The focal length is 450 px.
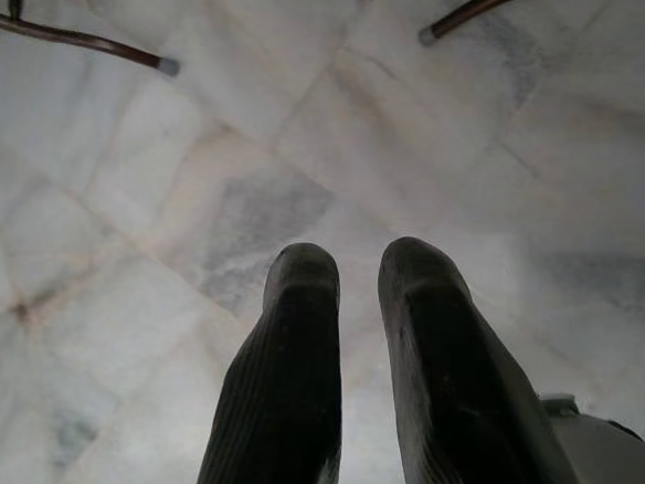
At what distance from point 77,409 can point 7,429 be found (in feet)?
0.491

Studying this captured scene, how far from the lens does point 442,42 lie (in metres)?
0.615

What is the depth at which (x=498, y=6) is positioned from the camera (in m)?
0.598

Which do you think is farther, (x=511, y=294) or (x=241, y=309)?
(x=241, y=309)

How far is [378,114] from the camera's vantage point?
631 mm

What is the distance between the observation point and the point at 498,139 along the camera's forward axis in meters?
0.595

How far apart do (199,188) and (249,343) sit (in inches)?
25.63

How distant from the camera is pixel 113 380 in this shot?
27.82 inches

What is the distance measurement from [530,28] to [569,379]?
462 mm

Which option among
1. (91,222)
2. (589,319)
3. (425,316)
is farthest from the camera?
(91,222)

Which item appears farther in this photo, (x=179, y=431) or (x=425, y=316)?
(x=179, y=431)

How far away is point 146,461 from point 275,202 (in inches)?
17.32

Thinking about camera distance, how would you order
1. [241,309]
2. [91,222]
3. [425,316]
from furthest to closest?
[91,222], [241,309], [425,316]

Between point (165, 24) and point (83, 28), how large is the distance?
17.2 centimetres

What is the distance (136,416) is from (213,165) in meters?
0.403

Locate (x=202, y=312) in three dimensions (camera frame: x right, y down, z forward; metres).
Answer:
(-0.180, 0.105, 0.677)

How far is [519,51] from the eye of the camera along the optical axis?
0.592 m

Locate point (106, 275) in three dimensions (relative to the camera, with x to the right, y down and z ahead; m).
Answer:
(-0.347, 0.054, 0.726)

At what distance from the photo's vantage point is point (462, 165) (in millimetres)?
604

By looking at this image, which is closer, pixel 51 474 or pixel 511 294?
pixel 511 294

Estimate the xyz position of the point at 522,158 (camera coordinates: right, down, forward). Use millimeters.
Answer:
(266, -111, 588)

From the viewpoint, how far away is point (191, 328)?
0.680m

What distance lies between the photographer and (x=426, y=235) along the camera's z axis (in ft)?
1.999
